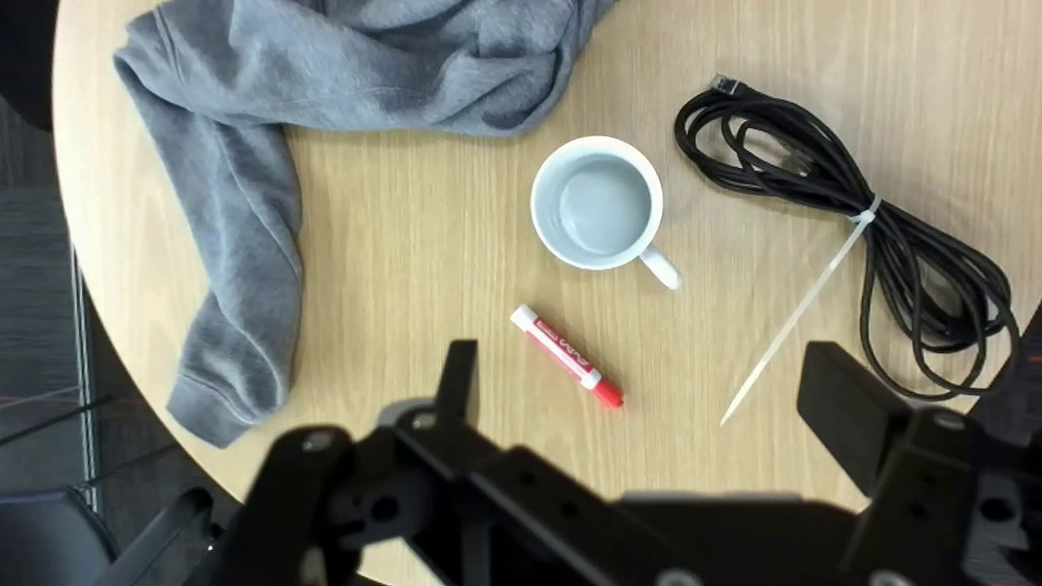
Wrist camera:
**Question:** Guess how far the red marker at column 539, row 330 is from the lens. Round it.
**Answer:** About 51 centimetres

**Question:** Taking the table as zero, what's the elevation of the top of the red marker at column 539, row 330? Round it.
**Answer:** About 2 centimetres

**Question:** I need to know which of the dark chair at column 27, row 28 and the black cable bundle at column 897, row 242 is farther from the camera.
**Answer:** The dark chair

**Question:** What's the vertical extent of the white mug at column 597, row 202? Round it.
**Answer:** About 9 centimetres

